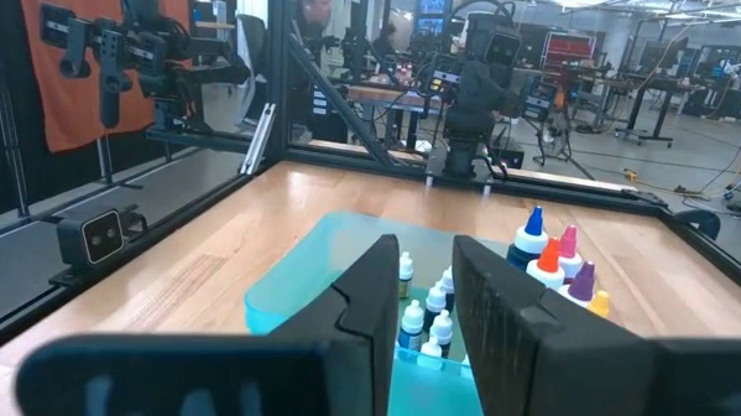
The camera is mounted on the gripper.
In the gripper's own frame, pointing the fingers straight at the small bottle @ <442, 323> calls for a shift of 2.5 cm to the right and 11.4 cm down.
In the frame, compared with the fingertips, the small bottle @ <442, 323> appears lower.
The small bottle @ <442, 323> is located 16.5 cm from the end effector's fingertips.
